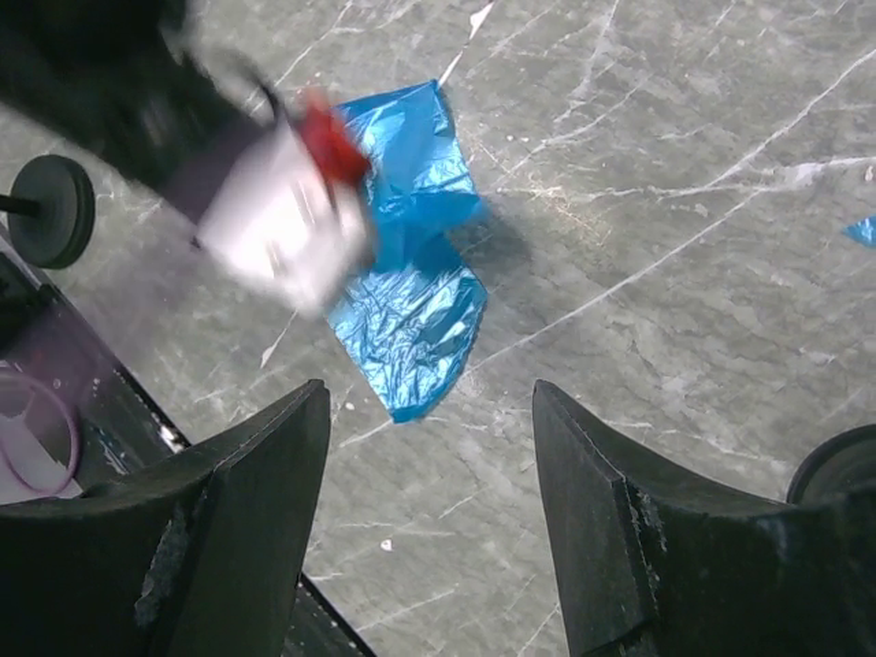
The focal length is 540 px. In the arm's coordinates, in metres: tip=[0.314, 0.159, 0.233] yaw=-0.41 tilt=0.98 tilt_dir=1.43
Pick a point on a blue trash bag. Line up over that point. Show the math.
Blue trash bag: at (405, 322)
Going straight down, the gripper lands at: (569, 369)
Error right in the picture ~ -0.117 m
Error up in the picture ~ 0.033 m
Picture right, in the arm's axes = (cos(yaw), sin(yaw)) = (cos(-0.41), sin(-0.41)) = (0.917, -0.399)
Picture up, in the arm's axes = (-sin(yaw), cos(yaw)) = (0.399, 0.917)
Move = error right * picture right + error up * picture up = -0.117 * (0.917, -0.399) + 0.033 * (0.399, 0.917) = (-0.094, 0.077) m
Target = tip + move = (0.314, 0.159) + (-0.094, 0.077) = (0.220, 0.236) m
Distance to move = sqrt((-0.094)**2 + 0.077**2) = 0.122 m
Lined up to begin with (within 0.02 m)? 0.122 >= 0.02, so no
